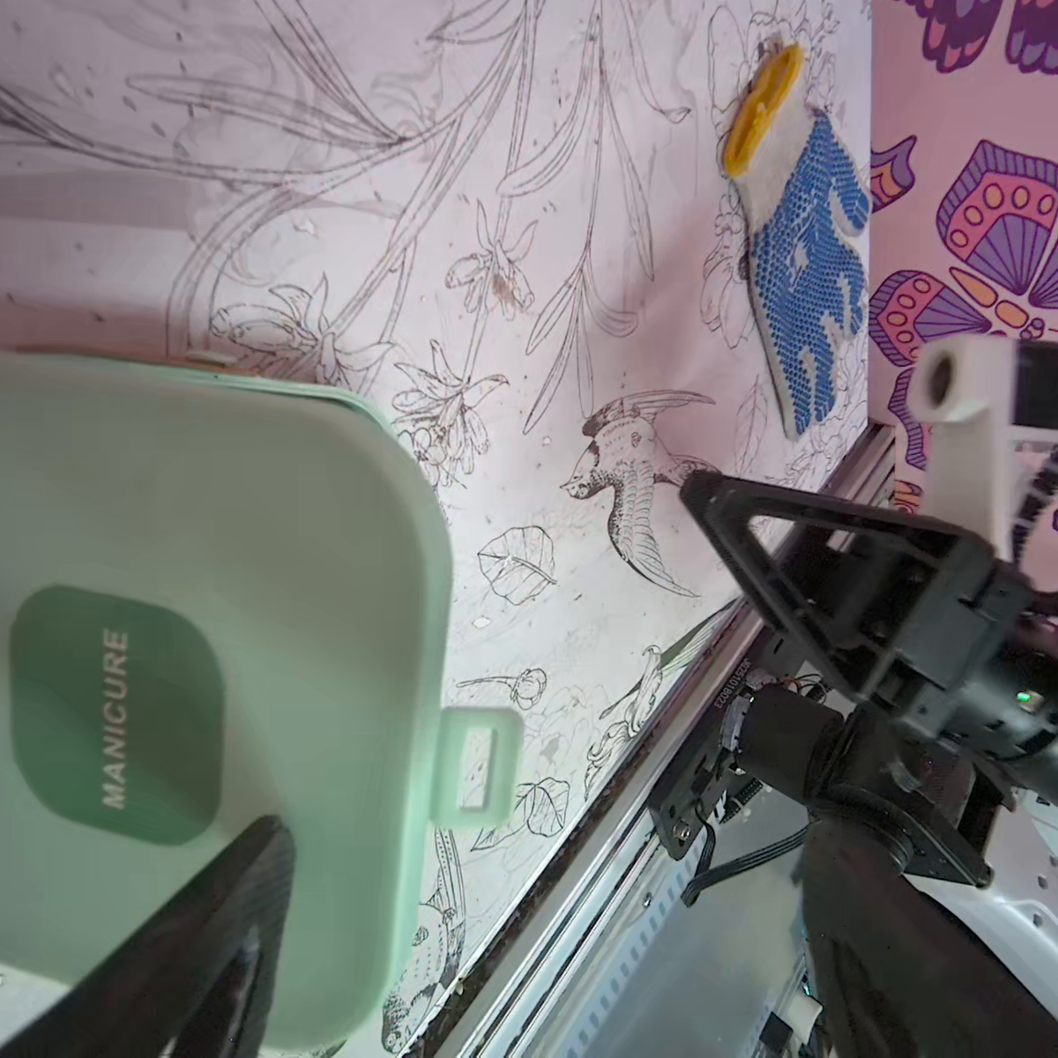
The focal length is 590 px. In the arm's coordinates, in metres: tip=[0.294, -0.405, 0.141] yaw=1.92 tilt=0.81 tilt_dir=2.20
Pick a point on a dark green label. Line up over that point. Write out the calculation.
Dark green label: pixel (113, 663)
Where the gripper would land: (259, 616)
Error right in the picture ≈ -0.044 m
Error up in the picture ≈ 0.027 m (measured in the arm's xy plane; from this camera angle, the point appears below the landing spot)
Picture right, in the arm's axes = (cos(yaw), sin(yaw)) = (cos(1.92), sin(1.92)) = (-0.342, 0.940)
Picture up, in the arm's axes = (-sin(yaw), cos(yaw)) = (-0.940, -0.342)
Move = error right * picture right + error up * picture up = -0.044 * (-0.342, 0.940) + 0.027 * (-0.940, -0.342) = (-0.010, -0.051) m
Goal = tip + move = (0.294, -0.405) + (-0.010, -0.051) = (0.284, -0.456) m
Length of the move = sqrt((-0.010)^2 + (-0.051)^2) = 0.052 m
Lined up already (within 0.02 m)? 0.052 >= 0.02, so no
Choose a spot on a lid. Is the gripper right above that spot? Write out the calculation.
Lid: pixel (153, 553)
Where the gripper would land: (259, 616)
Error right in the picture ≈ -0.036 m
Error up in the picture ≈ 0.044 m
Picture right, in the arm's axes = (cos(yaw), sin(yaw)) = (cos(1.92), sin(1.92)) = (-0.342, 0.940)
Picture up, in the arm's axes = (-sin(yaw), cos(yaw)) = (-0.940, -0.342)
Move = error right * picture right + error up * picture up = -0.036 * (-0.342, 0.940) + 0.044 * (-0.940, -0.342) = (-0.029, -0.049) m
Goal = tip + move = (0.294, -0.405) + (-0.029, -0.049) = (0.265, -0.454) m
Length of the move = sqrt((-0.029)^2 + (-0.049)^2) = 0.057 m
Lined up (within 0.02 m)? 0.057 >= 0.02, so no
